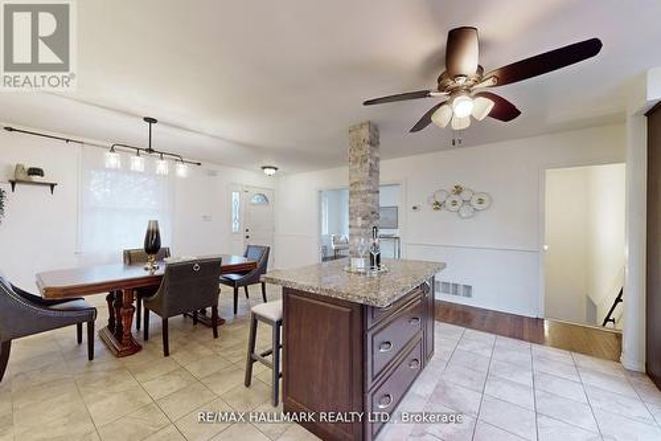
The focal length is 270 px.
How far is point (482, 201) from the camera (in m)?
4.07
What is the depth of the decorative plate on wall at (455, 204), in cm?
431.2
